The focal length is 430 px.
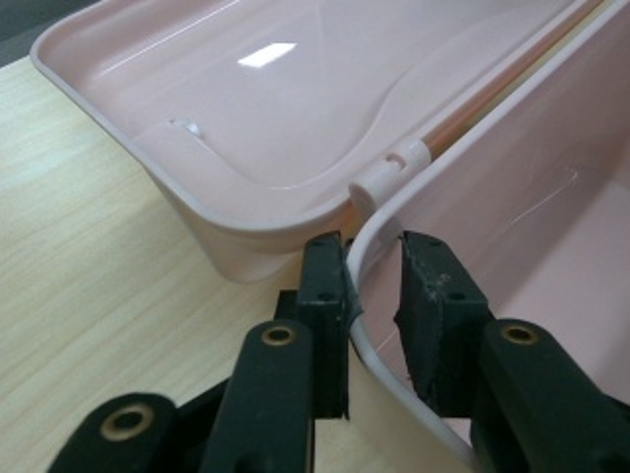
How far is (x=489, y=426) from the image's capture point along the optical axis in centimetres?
6.5

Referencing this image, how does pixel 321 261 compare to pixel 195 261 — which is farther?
pixel 195 261

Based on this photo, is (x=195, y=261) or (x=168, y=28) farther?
(x=195, y=261)

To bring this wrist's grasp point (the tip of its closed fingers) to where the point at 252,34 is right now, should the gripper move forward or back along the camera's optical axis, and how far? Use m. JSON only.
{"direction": "forward", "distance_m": 0.088}

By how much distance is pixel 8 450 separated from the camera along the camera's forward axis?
192 mm

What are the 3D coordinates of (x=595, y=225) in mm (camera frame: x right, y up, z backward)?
(158, 6, -230)

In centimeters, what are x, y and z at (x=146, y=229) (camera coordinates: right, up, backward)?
(-9.4, 0.4, -24.6)

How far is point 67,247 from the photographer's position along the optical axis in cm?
24.3

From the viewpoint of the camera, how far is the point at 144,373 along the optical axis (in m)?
0.205

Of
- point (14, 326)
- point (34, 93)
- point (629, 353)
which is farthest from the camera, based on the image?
point (34, 93)

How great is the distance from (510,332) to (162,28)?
202 mm

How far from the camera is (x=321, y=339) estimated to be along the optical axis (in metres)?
0.074

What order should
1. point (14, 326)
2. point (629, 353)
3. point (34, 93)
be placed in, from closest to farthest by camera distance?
point (629, 353), point (14, 326), point (34, 93)

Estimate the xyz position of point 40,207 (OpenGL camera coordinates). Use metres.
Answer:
(-0.160, 0.017, -0.258)

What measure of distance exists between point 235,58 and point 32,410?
18.3cm

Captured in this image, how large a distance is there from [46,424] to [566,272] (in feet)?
0.857

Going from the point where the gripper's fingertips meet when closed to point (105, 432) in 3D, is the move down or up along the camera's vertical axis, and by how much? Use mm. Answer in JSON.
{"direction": "down", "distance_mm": 17}

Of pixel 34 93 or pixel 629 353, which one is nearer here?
pixel 629 353

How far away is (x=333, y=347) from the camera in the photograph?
0.074m

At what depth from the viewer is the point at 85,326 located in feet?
0.720

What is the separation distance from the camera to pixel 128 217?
9.87 inches

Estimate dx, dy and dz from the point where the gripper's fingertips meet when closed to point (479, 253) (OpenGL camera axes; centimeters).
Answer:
(7.1, -0.1, -10.9)

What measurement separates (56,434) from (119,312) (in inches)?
2.30

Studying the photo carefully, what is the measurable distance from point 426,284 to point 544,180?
192 millimetres

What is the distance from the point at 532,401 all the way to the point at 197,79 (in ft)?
0.575

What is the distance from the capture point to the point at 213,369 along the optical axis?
0.670 feet

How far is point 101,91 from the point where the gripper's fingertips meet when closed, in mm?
143
